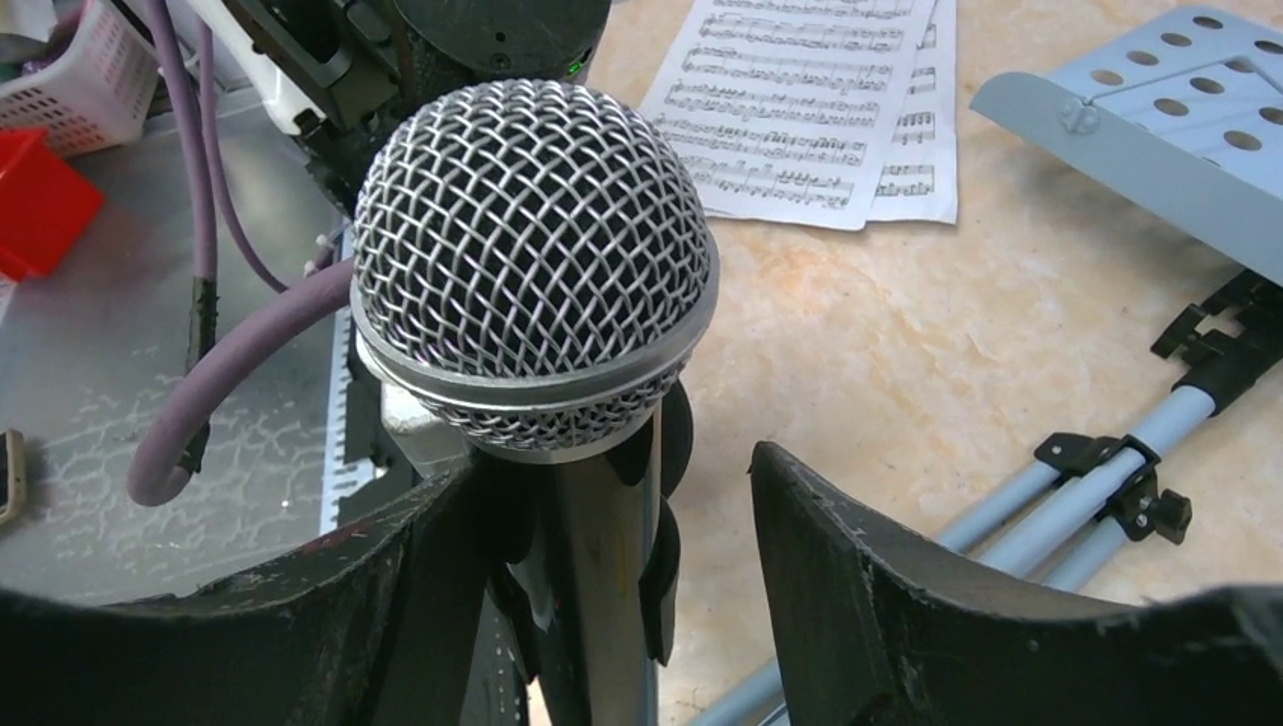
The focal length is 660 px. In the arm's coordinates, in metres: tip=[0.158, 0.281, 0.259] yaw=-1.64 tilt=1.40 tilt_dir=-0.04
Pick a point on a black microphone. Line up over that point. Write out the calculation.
Black microphone: pixel (536, 279)
Where the gripper would land: (624, 457)
Gap right in the picture ≈ 0.004 m
Gap up in the picture ≈ -0.008 m, ignoring height (the point only appears above the landing spot because of the viewpoint)
Picture right, in the arm's axes = (cos(yaw), sin(yaw)) = (cos(-1.64), sin(-1.64)) = (-0.069, -0.998)
Picture up, in the arm's axes = (-sin(yaw), cos(yaw)) = (0.998, -0.069)
Move = gap right * picture right + gap up * picture up = 0.004 * (-0.069, -0.998) + (-0.008) * (0.998, -0.069) = (-0.008, -0.003) m
Target = tip + move = (0.158, 0.281) + (-0.008, -0.003) = (0.150, 0.278) m
Distance to move = sqrt((-0.008)^2 + (-0.003)^2) = 0.009 m
Lined up before the move (within 0.02 m)? 0.009 < 0.02, so yes
